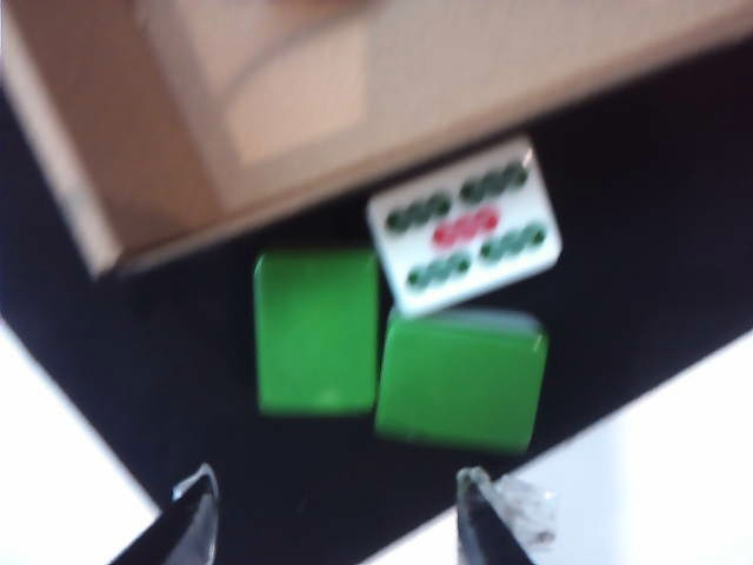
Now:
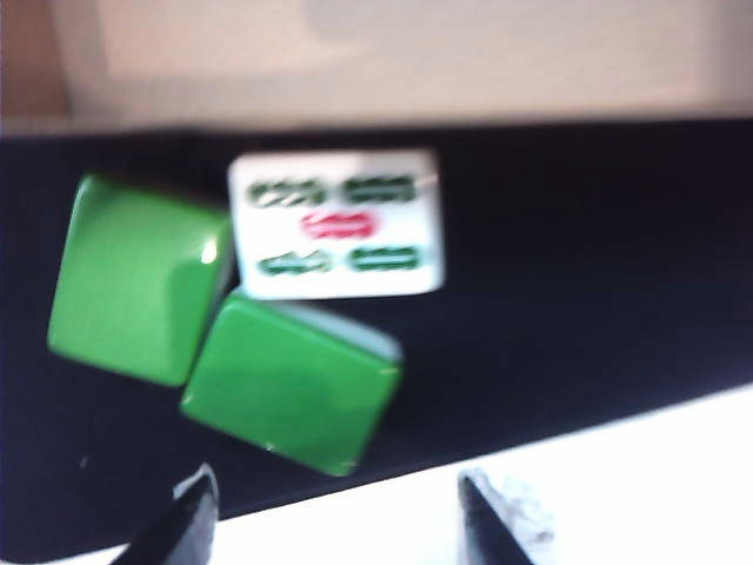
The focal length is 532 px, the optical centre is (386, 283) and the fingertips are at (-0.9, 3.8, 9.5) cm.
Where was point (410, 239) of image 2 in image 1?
[526, 220]
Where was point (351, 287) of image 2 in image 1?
[487, 280]
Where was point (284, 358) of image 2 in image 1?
[448, 360]
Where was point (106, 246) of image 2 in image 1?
[286, 310]
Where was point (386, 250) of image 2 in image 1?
[509, 236]
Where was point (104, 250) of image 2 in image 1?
[285, 314]
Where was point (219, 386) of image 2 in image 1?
[402, 401]
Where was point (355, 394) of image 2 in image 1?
[515, 377]
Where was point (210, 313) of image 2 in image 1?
[379, 341]
